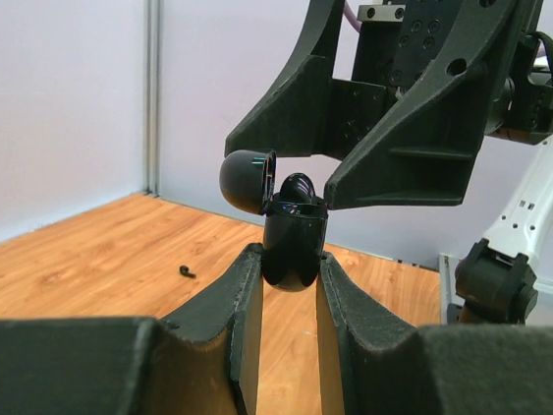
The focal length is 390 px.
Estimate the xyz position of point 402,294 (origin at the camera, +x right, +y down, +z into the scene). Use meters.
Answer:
(0.212, 0.147, 0.638)

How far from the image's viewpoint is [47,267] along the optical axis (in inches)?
23.44

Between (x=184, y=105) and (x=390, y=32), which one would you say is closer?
(x=390, y=32)

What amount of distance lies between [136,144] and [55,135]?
0.23 metres

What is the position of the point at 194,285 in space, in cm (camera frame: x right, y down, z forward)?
(-12.5, 12.0, 59.5)

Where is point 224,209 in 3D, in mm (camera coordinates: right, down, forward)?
(-131, 6, 976)

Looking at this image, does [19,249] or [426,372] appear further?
[19,249]

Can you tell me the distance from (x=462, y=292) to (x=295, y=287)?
43.3 centimetres

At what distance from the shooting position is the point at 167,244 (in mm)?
713

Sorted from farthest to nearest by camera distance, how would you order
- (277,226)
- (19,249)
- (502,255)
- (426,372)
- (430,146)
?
(19,249) > (502,255) > (430,146) > (277,226) > (426,372)

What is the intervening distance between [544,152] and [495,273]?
0.16 metres

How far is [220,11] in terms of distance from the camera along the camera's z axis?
32.87 inches

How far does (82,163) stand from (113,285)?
0.35 m

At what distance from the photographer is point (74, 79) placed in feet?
2.44

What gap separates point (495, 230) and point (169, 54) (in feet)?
2.59

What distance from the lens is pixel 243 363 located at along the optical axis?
85 millimetres

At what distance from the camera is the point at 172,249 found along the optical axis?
69.8 cm

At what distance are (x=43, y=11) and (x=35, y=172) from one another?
27.8 cm

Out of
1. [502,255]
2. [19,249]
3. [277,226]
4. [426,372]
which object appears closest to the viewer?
[426,372]

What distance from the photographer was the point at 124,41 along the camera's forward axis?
0.83 m

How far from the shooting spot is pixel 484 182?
74.0 centimetres

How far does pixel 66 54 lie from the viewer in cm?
71.6

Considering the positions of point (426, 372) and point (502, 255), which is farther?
point (502, 255)
